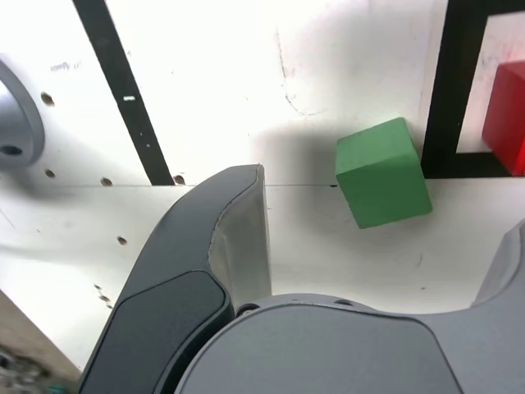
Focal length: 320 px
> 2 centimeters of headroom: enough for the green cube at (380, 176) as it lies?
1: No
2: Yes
1
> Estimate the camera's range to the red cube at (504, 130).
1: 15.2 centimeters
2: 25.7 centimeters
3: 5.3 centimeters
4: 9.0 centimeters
1
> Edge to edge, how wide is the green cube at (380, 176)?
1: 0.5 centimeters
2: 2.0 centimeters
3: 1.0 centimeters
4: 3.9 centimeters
4
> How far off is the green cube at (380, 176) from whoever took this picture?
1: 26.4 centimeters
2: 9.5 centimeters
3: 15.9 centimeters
3
